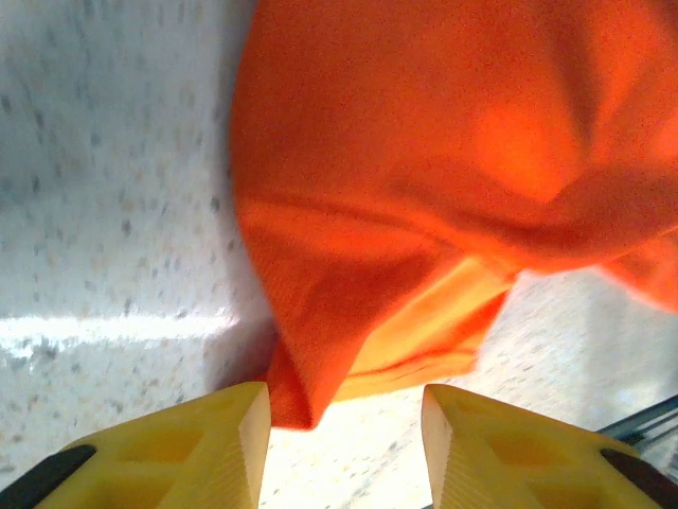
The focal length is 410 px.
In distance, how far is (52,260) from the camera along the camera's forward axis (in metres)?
0.117

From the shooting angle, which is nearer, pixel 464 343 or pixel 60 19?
pixel 60 19

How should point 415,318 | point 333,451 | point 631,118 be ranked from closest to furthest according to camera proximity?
point 415,318, point 333,451, point 631,118

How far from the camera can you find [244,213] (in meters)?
0.132

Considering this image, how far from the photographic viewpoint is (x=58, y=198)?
0.371 ft

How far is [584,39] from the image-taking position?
20.4cm

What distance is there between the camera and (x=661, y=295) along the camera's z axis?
38.3 cm

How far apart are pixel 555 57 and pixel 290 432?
216mm

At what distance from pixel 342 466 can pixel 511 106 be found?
0.196 meters

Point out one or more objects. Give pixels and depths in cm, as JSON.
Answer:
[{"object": "inside-out t-shirt", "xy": [423, 191], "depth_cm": 16.1}]

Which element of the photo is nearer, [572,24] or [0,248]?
[0,248]

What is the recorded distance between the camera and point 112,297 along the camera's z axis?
12.9cm

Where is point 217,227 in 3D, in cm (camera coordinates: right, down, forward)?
(-4.1, -0.9, 14.0)

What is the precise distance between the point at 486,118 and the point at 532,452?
14.5cm

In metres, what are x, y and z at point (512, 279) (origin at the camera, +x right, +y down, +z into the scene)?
(0.089, 0.013, 0.211)

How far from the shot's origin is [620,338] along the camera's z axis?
1.235ft

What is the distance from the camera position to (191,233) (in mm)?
136

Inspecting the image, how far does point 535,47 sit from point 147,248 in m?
0.184
